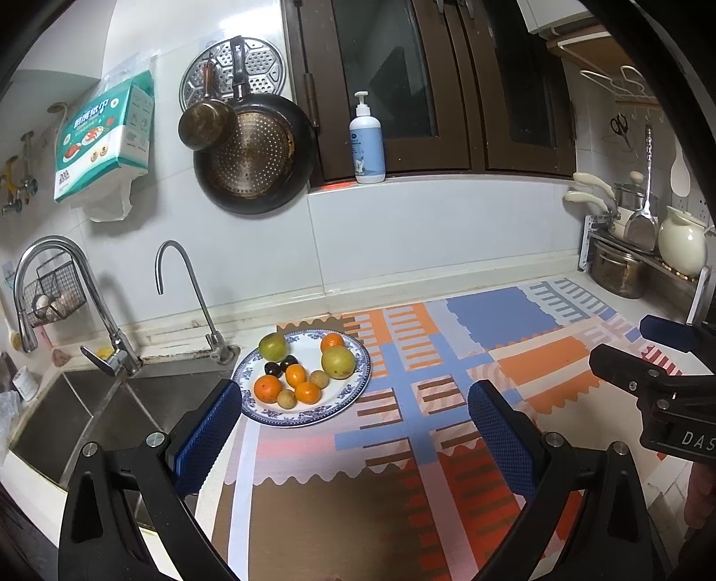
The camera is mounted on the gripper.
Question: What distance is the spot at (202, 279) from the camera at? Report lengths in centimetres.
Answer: 52.0cm

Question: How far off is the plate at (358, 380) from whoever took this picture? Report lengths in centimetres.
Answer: 37.6cm

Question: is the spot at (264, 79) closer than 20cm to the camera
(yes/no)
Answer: no

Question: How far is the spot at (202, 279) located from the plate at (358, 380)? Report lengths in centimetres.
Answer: 39.2cm

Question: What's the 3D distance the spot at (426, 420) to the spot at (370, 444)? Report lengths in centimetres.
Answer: 7.6cm

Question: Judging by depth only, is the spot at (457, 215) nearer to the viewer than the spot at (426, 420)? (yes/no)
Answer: no

